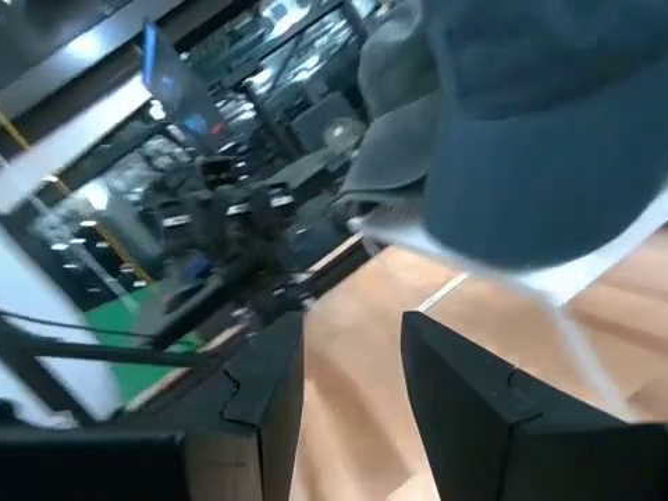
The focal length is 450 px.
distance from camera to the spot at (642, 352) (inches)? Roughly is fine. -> 12
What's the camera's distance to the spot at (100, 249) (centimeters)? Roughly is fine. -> 327
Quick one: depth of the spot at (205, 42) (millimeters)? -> 3625
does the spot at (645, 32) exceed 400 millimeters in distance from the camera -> no
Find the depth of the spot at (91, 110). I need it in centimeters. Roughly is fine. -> 295
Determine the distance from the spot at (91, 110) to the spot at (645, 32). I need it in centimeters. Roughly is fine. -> 338
